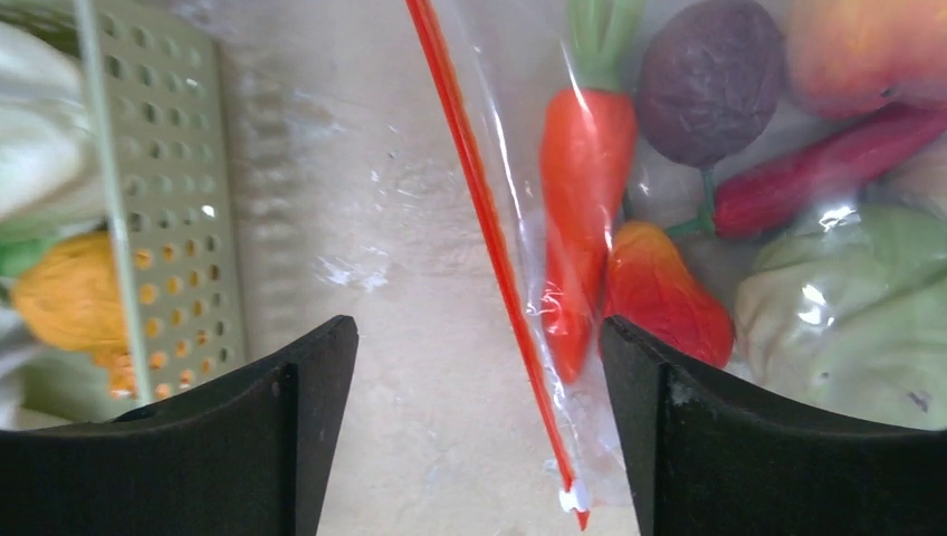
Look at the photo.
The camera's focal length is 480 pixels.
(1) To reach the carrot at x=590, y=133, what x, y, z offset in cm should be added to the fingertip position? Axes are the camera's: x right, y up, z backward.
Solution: 4.6, 7.4, -4.9
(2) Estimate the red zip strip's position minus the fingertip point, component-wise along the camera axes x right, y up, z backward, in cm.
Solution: -0.7, 8.7, -9.0
